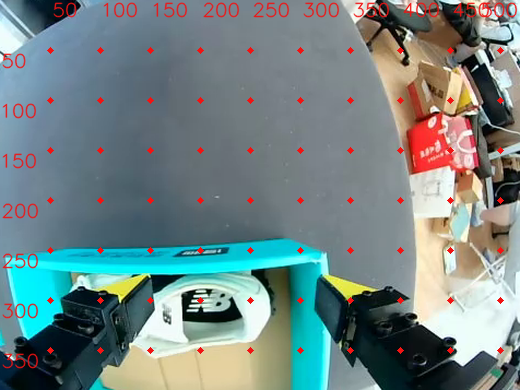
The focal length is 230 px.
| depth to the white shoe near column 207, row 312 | 25.2 centimeters |
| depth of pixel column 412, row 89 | 119.1 centimeters |
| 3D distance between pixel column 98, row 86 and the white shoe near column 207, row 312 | 42.7 centimeters |
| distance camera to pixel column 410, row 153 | 118.4 centimeters |
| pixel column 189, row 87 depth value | 33.1 centimeters |
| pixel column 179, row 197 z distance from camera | 31.1 centimeters |
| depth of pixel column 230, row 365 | 28.5 centimeters |
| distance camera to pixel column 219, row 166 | 32.1 centimeters |
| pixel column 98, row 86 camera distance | 31.8 centimeters |
